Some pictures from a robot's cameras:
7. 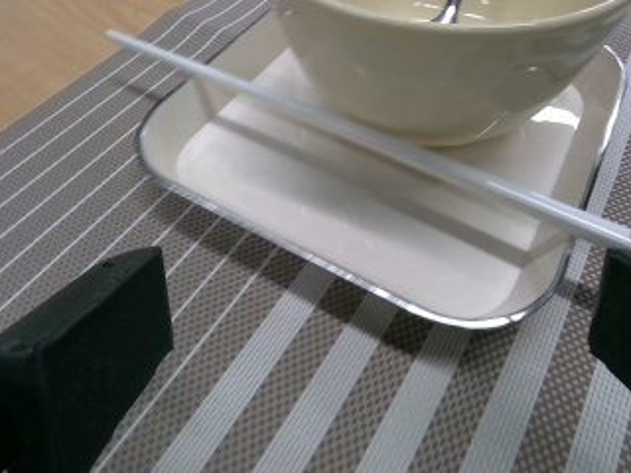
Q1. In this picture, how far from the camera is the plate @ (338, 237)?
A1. 0.147m

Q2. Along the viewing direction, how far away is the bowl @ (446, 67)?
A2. 0.108m

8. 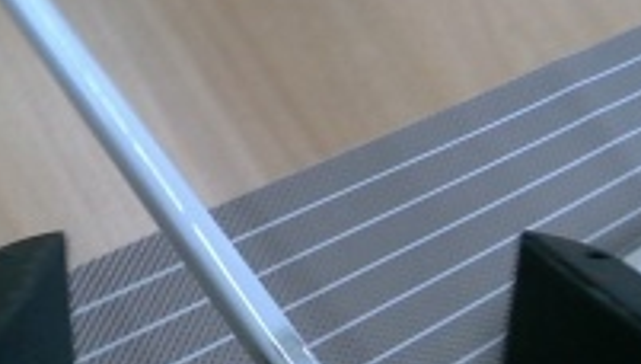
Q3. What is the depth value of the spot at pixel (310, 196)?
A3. 0.224m

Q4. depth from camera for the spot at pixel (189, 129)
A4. 0.221m

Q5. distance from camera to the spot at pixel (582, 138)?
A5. 0.269m

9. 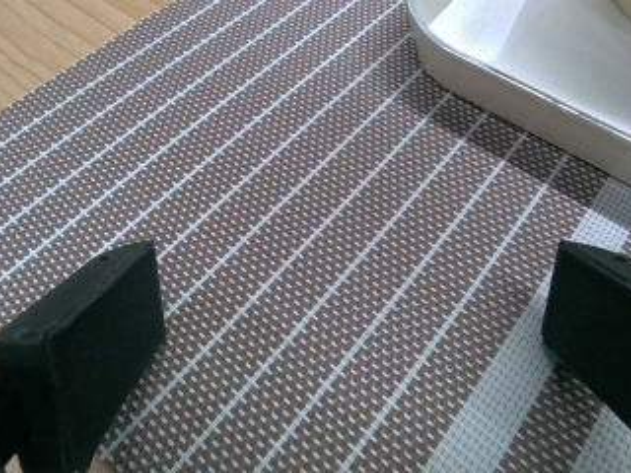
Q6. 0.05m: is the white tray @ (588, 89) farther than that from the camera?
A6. yes

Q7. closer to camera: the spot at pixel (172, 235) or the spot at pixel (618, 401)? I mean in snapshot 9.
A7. the spot at pixel (618, 401)

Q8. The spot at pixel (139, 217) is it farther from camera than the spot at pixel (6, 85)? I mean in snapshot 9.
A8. no

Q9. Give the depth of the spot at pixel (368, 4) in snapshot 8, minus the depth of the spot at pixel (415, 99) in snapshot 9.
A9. 0.137m

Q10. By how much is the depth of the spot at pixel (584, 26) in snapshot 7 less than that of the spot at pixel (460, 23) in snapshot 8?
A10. 0.177m

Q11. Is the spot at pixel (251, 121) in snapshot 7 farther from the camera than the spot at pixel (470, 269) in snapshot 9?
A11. yes

